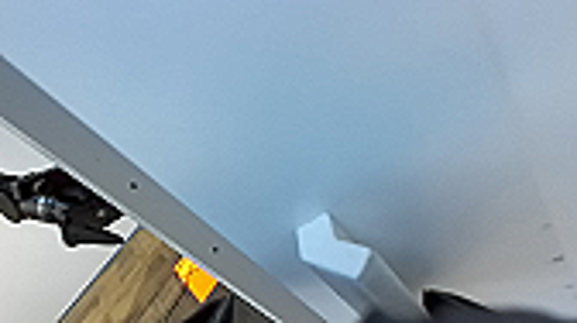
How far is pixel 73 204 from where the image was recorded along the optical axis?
1.317ft

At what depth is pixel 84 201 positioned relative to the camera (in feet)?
1.341

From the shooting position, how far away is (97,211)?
0.405m
